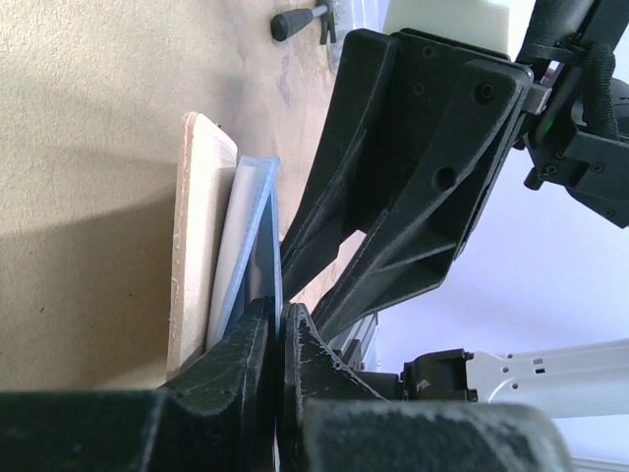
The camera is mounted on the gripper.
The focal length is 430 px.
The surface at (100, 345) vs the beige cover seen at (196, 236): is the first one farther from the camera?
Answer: Yes.
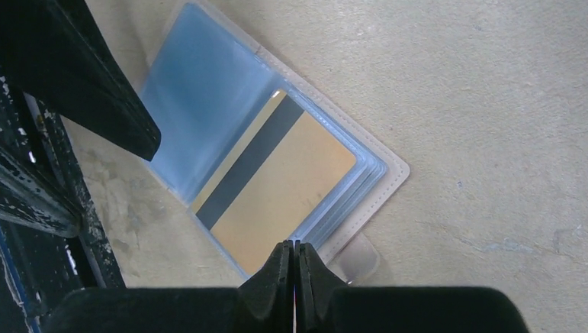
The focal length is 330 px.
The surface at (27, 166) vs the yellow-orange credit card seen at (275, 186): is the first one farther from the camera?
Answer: No.
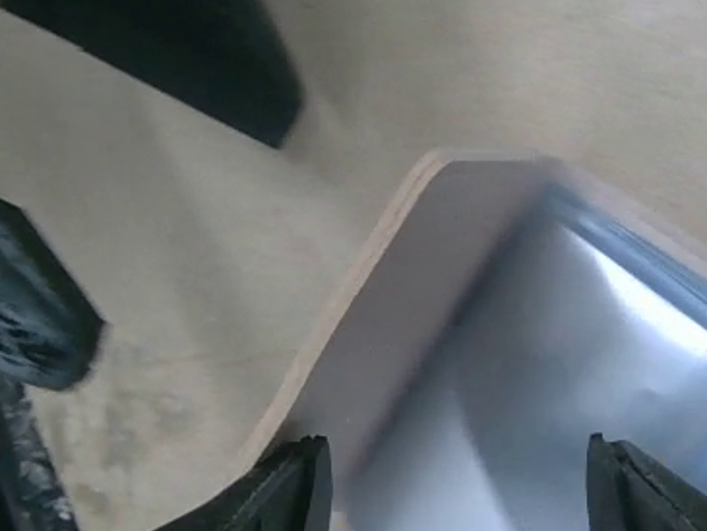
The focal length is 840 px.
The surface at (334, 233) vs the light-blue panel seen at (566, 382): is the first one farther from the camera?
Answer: Yes.
